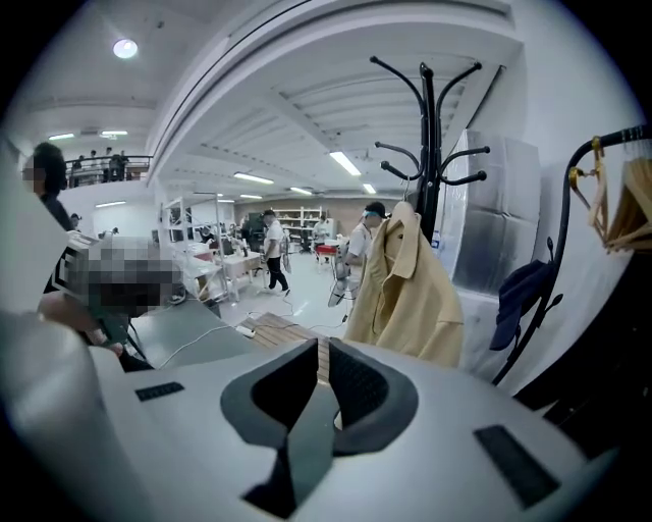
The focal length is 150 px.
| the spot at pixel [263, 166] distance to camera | 333 cm |
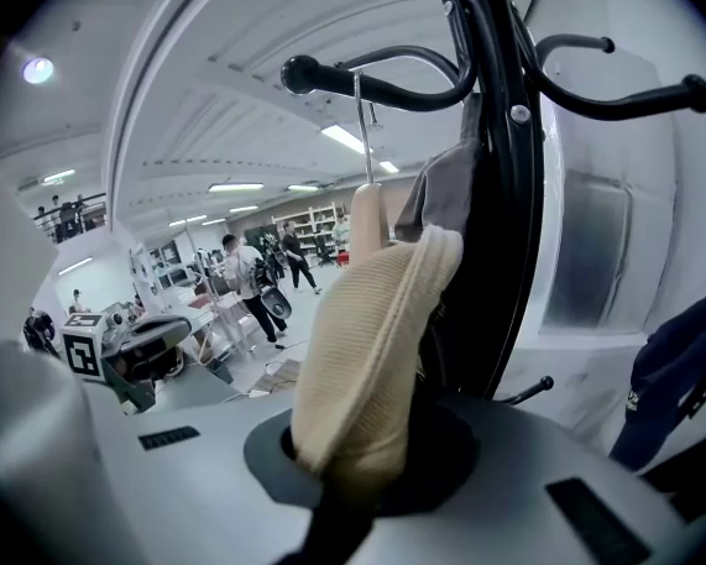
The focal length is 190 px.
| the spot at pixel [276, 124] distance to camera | 189 cm |
